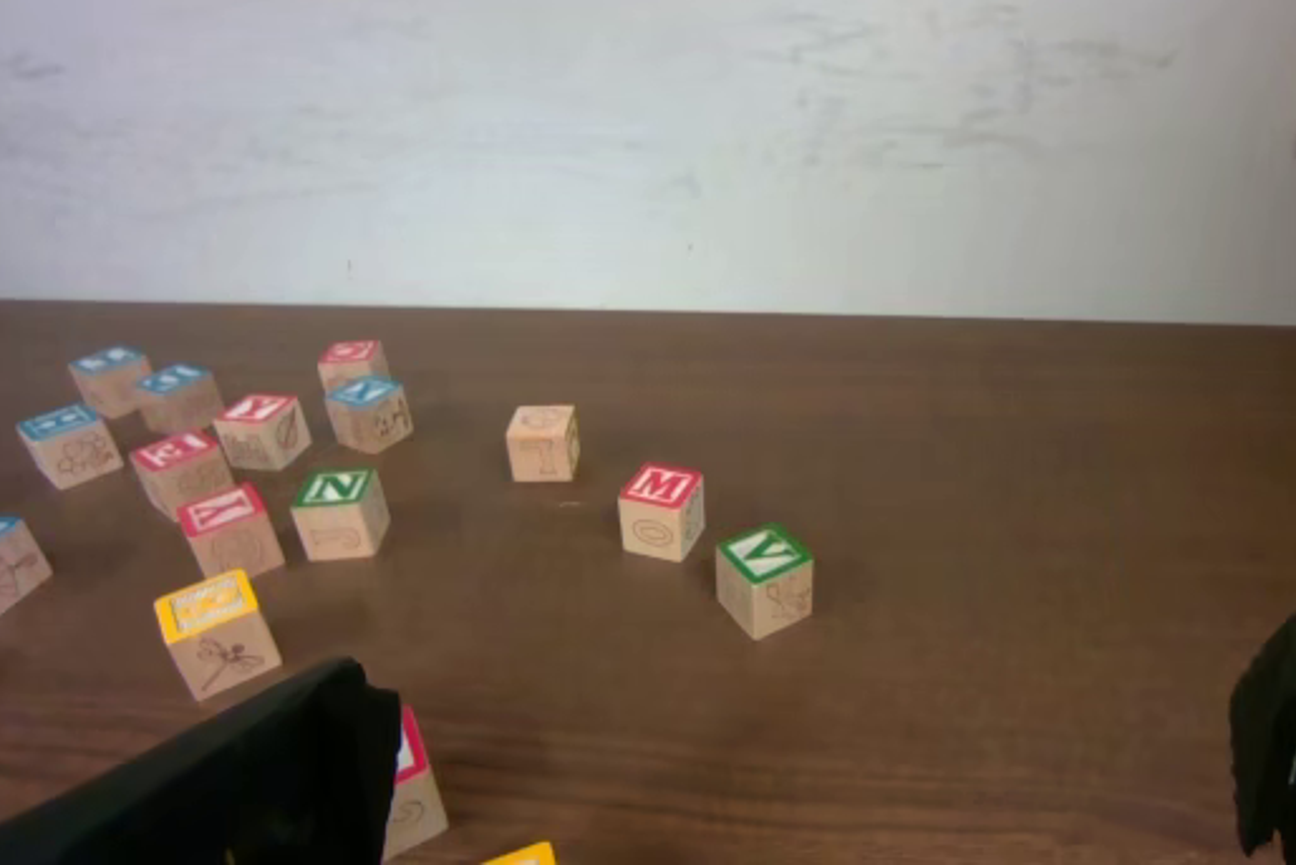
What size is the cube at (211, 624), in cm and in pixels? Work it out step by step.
Real span ≈ 4.1 cm
Endpoints: (196, 586), (236, 684)
Apparent span = sqrt((236 - 196)^2 + (684 - 586)^2) = 106 px
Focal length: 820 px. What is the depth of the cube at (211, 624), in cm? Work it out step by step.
Distance = focal length * real span / apparent span = 820 * 4.1 / 106 = 31.7 cm
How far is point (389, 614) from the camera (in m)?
0.346
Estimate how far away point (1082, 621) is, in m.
0.344
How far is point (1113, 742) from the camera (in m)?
0.291
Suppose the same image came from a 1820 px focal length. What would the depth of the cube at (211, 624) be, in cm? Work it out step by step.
Distance = focal length * real span / apparent span = 1820 * 4.1 / 106 = 70.4 cm
